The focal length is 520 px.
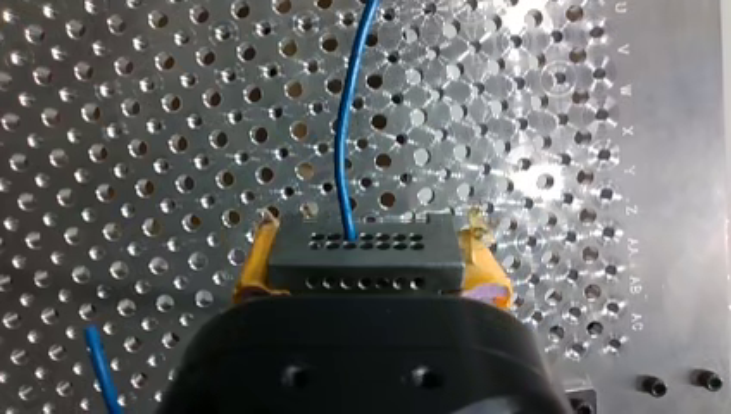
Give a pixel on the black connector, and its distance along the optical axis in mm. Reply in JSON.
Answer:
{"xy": [366, 259], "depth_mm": 109}

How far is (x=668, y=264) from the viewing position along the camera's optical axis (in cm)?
28.2

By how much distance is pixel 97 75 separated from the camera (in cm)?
26.5

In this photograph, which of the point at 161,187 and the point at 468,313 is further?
the point at 161,187

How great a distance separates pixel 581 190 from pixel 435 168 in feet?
0.258

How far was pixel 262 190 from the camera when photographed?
10.80 inches

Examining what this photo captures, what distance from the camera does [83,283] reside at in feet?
0.922

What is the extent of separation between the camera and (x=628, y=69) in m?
0.267

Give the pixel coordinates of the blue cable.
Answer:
(345, 130)

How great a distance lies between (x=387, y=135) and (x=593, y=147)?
4.27 inches

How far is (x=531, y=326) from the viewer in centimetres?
28.5

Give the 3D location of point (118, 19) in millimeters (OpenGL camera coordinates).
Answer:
(-125, 101, -262)

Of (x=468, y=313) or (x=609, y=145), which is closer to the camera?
(x=468, y=313)

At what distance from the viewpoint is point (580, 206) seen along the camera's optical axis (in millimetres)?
277

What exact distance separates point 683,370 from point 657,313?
3.7 cm

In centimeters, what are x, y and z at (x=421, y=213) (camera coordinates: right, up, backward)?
(2.9, 0.5, -27.7)

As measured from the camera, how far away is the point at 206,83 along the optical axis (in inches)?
10.46

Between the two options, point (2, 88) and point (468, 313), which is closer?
point (468, 313)

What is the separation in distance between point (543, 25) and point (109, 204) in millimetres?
242
